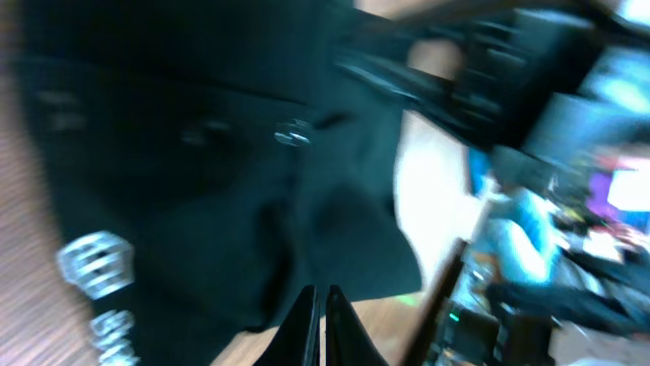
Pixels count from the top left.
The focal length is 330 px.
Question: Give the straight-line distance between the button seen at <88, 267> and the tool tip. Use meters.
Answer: 0.105 m.

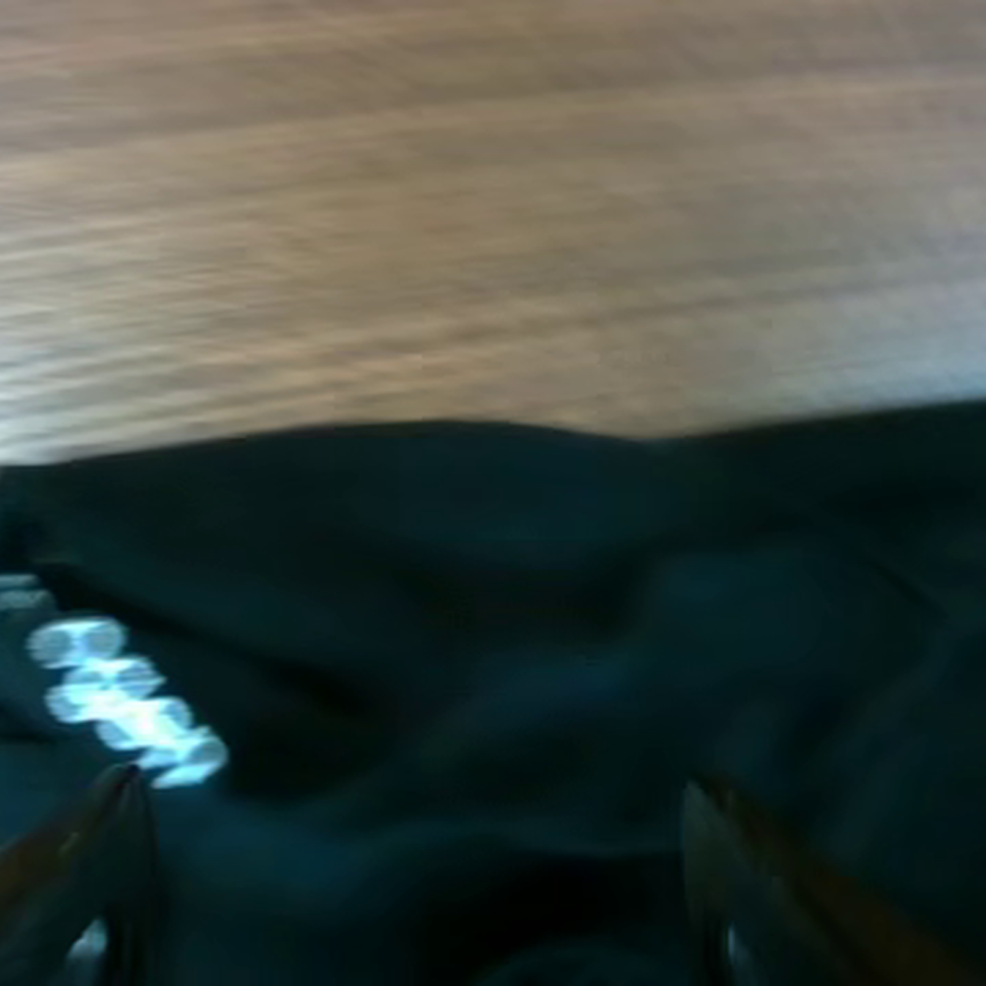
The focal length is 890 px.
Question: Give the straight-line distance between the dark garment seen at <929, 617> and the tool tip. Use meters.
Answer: 0.138 m.

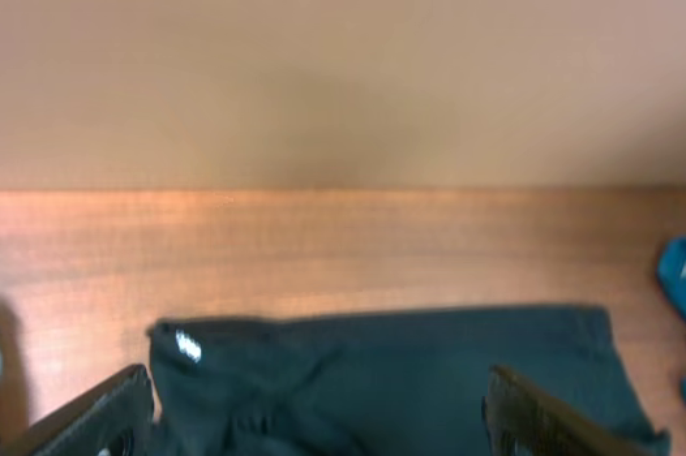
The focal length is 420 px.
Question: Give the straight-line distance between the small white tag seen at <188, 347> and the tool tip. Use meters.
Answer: 0.319 m.

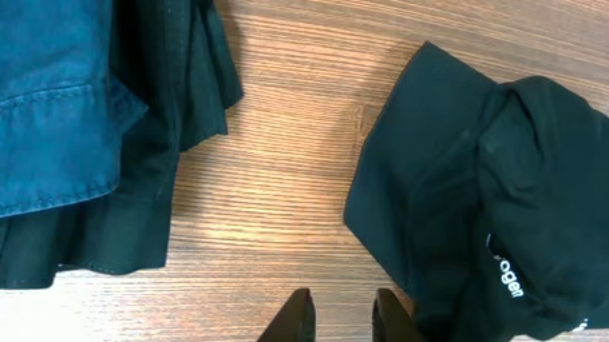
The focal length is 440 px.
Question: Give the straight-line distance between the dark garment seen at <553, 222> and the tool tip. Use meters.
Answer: 0.269 m.

